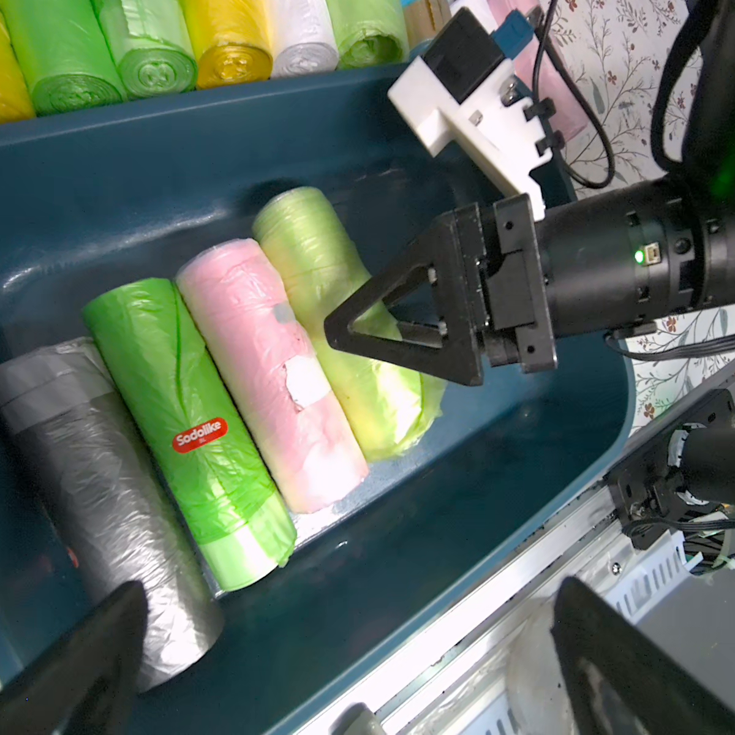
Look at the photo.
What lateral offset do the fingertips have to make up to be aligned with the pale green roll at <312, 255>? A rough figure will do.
Left: 18 millimeters
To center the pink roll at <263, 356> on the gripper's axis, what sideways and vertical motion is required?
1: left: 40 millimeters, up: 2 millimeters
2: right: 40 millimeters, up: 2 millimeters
1
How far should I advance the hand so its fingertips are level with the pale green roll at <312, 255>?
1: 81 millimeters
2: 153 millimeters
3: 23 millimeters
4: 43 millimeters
2
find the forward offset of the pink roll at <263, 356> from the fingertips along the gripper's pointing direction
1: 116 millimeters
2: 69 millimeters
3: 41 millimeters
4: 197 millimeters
1
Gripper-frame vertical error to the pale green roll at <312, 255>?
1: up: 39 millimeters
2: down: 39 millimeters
1
